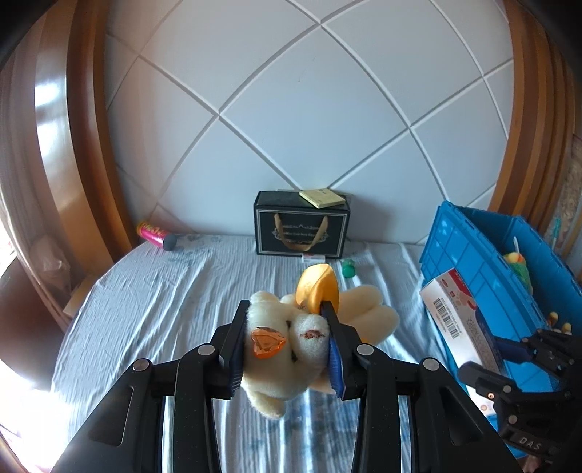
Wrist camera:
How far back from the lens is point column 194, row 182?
72.2cm
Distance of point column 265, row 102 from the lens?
55.6cm
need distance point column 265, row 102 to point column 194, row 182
36.9cm
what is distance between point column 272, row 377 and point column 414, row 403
5.9cm
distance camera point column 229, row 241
79.7cm
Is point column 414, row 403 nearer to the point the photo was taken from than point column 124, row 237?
yes
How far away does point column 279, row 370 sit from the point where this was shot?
8.7cm
